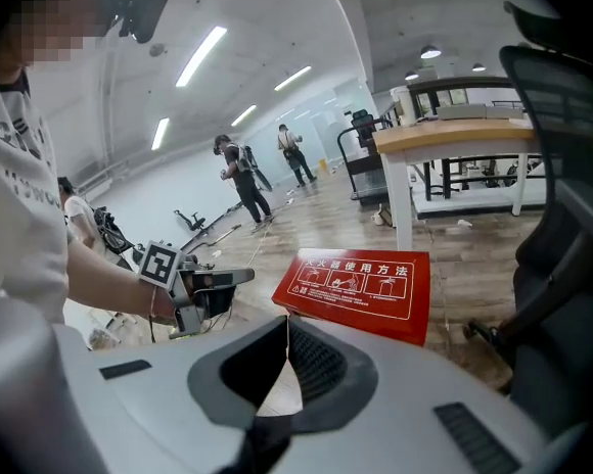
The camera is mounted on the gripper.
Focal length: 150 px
(1) In this picture, how far from the camera is point (274, 108)?
Solution: approx. 15.6 ft
(2) In this picture, how far from the camera is point (364, 168)?
Solution: approx. 4.5 ft
(3) In this picture, how far from the camera is point (242, 245)?
Solution: approx. 7.4 ft
(4) In this picture, how far from the camera is point (245, 100)?
Solution: approx. 14.3 ft
(5) In this picture, how far from the camera is point (374, 184)?
Solution: approx. 5.2 ft
(6) In this picture, how far from the camera is point (302, 235)?
Solution: approx. 5.8 ft
